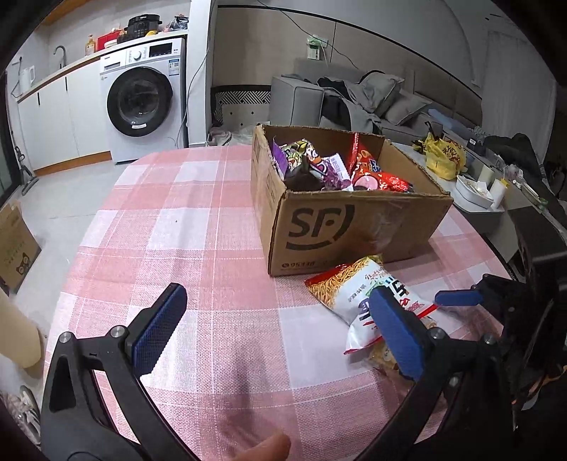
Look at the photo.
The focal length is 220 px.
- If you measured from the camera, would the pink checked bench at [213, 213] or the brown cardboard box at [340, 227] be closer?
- When the pink checked bench at [213, 213] and the brown cardboard box at [340, 227] are compared by distance to the camera, the closer is the brown cardboard box.
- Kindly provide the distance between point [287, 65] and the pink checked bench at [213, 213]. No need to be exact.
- The straight-line distance between point [287, 65] and the pink checked bench at [213, 213] is 2.80m.
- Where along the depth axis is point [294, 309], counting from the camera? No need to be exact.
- Seen from the camera, point [294, 309] lies at a depth of 0.23m.
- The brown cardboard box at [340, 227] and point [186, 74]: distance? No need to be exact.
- Straight-line distance, the brown cardboard box at [340, 227] to point [186, 74]: 1.89m.
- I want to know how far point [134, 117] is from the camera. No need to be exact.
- The distance from the camera to point [134, 117] is 1.47m.
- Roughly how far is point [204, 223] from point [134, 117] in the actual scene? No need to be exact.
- The vector from point [204, 223] to point [134, 117] has a length of 1.89m.
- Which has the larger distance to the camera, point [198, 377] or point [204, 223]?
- For point [198, 377] versus point [204, 223], the deeper object is point [204, 223].
